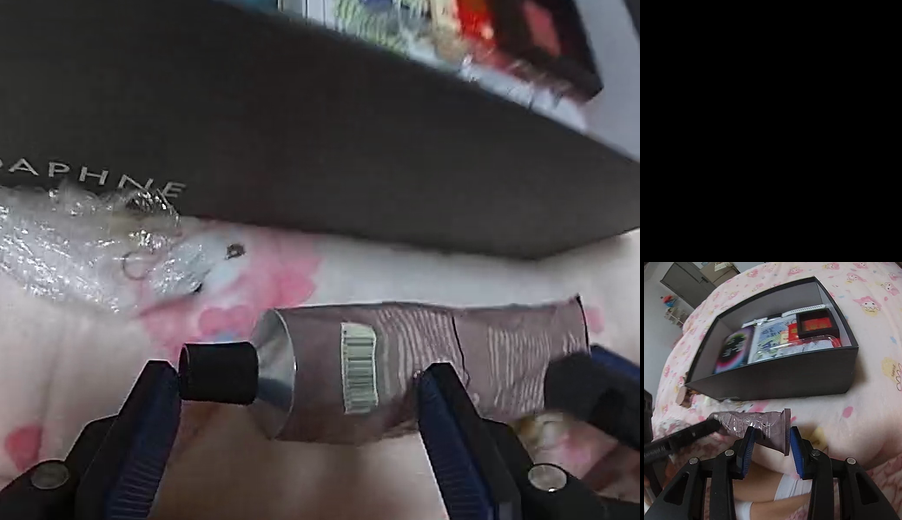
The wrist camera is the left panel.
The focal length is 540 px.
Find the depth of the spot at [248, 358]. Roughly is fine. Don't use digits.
Thirteen centimetres.
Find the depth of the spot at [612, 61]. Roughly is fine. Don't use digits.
Twenty-five centimetres.
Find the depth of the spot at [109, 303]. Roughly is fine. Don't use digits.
Sixteen centimetres.
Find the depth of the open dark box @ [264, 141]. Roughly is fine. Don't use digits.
Fourteen centimetres.
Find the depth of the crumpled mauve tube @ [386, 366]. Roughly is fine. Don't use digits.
Thirteen centimetres.
